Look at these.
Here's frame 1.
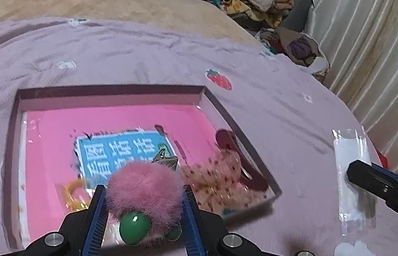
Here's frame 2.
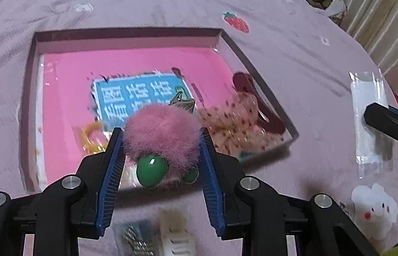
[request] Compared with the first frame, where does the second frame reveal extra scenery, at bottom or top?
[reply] Bottom.
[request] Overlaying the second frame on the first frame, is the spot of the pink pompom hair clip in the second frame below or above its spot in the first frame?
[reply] Above.
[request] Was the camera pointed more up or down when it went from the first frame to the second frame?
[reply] Down.
